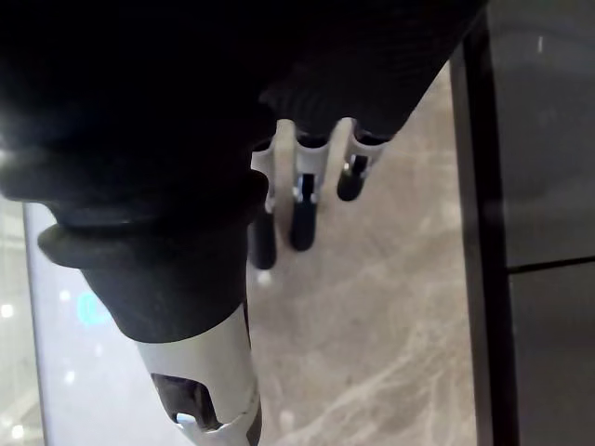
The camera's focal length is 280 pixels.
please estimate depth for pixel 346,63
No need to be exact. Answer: 5 centimetres
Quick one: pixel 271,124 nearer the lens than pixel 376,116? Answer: Yes
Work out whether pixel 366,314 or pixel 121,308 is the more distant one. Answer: Pixel 366,314
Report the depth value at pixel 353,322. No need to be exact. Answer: 19 centimetres
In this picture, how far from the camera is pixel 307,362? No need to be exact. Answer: 18 centimetres
